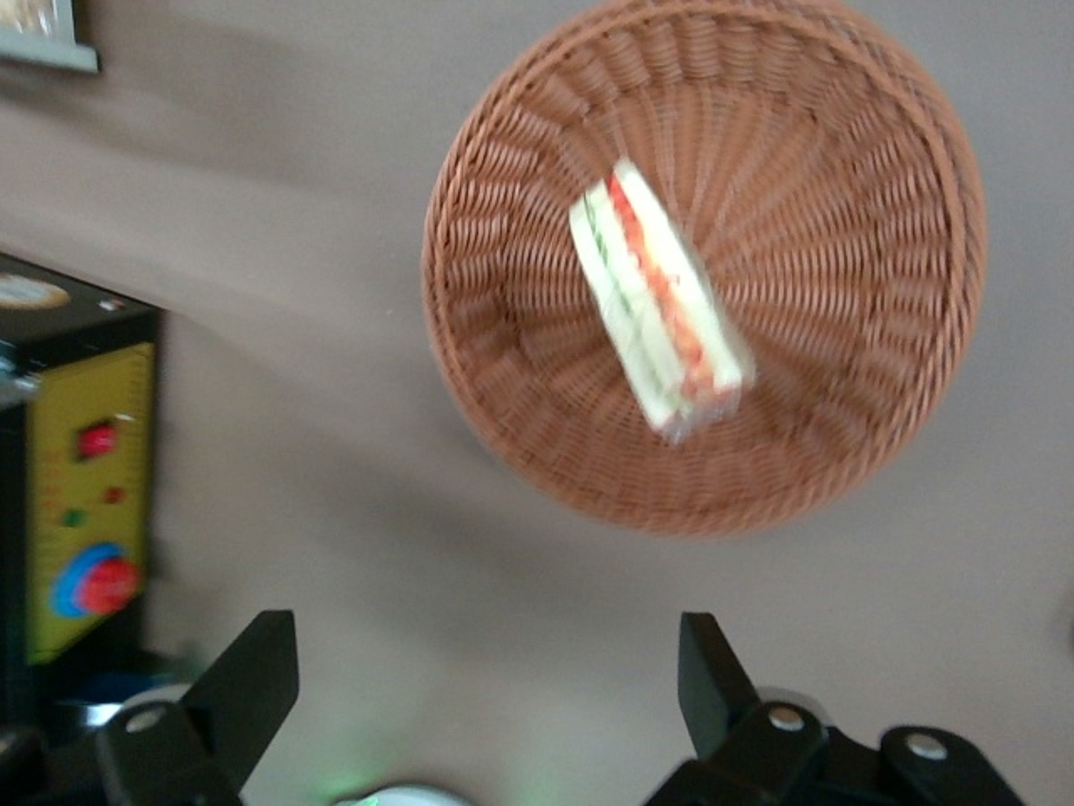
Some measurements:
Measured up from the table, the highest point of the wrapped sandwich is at 13 cm.
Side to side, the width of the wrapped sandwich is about 6 cm.
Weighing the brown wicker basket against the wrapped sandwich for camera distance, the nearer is the wrapped sandwich.
